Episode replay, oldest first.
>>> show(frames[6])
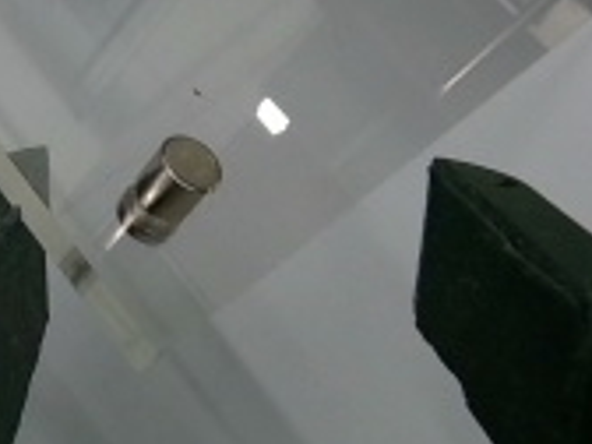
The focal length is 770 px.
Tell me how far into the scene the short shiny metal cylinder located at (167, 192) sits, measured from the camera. about 13.2 centimeters
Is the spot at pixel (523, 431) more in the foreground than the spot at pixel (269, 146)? yes
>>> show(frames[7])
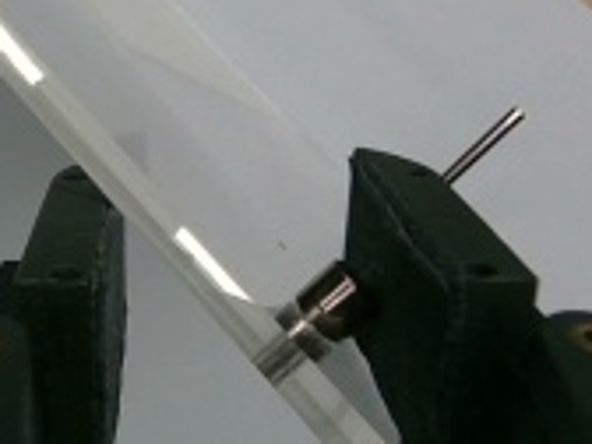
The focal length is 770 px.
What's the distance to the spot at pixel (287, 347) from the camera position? about 9.3 centimeters
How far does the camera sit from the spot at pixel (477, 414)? about 8.2 centimeters
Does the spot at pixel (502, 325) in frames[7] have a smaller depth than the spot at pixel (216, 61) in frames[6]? yes
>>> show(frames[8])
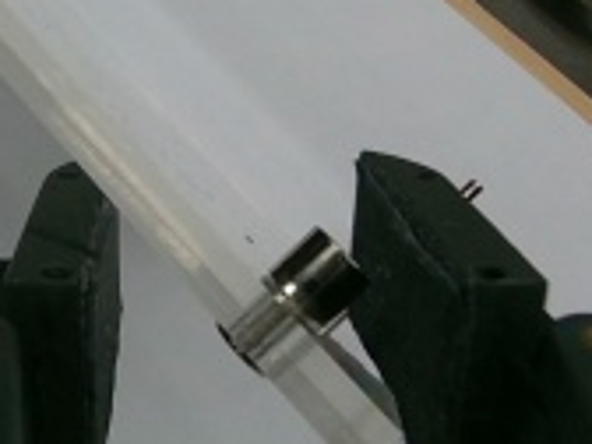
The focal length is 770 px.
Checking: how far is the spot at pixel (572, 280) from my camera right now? about 37.0 centimeters
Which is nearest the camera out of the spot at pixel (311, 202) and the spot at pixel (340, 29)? the spot at pixel (311, 202)
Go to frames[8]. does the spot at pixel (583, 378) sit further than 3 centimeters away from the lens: yes
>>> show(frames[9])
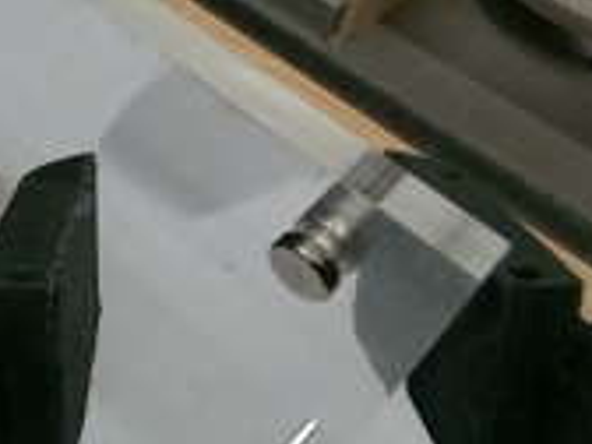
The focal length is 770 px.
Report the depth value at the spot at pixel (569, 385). about 7.8 centimeters
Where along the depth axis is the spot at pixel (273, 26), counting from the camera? about 158.6 centimeters
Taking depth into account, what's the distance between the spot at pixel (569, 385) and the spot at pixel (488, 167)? about 143.0 centimeters
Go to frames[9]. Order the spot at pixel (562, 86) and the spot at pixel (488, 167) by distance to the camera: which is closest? the spot at pixel (488, 167)
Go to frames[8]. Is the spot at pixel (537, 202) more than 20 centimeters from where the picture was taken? yes
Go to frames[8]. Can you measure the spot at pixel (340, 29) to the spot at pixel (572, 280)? about 16.6 centimeters
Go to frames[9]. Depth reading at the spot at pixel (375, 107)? about 150.5 centimeters
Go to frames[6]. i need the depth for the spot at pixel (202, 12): about 16.7 centimeters
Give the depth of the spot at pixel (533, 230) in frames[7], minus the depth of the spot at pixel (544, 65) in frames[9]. -140.8 centimeters
